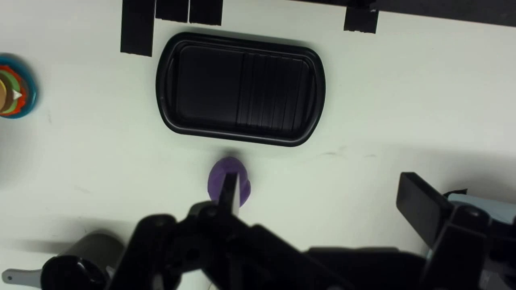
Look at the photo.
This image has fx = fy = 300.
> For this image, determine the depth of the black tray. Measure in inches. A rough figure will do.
19 in.
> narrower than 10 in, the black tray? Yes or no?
Yes.
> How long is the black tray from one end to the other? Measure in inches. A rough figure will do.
10 in.
